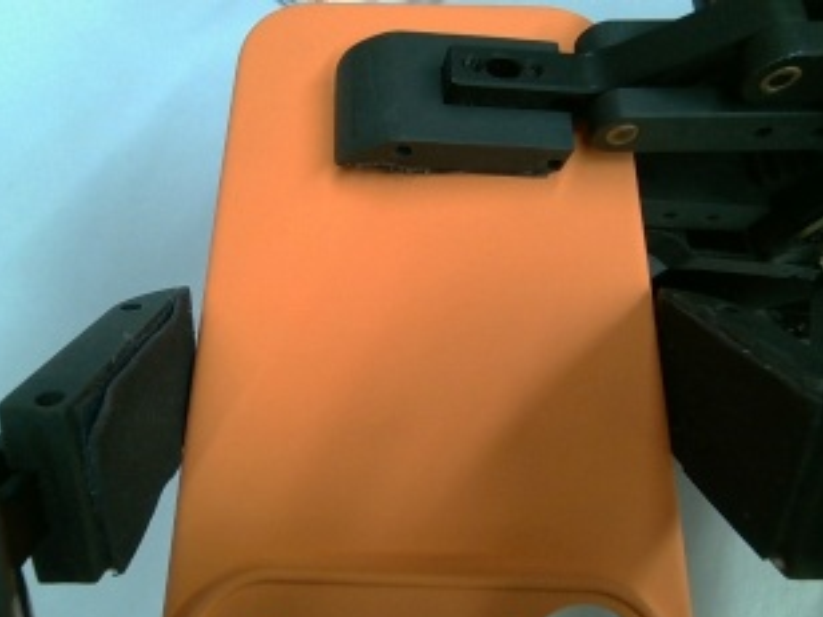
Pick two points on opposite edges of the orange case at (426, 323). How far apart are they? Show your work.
Physical size ≈ 6.7 cm
Endpoints: (204, 323), (653, 323)
Size in pixels = 653 - 204 = 449 px
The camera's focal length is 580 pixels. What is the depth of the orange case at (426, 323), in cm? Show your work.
Depth = focal length × physical size / size in pixels = 580 × 6.7 / 449 = 8.7 cm
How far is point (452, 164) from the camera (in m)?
0.091
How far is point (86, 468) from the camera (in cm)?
6.4
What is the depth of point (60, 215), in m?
0.178
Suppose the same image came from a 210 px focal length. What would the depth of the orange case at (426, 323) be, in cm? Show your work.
Depth = focal length × physical size / size in pixels = 210 × 6.7 / 449 = 3.1 cm
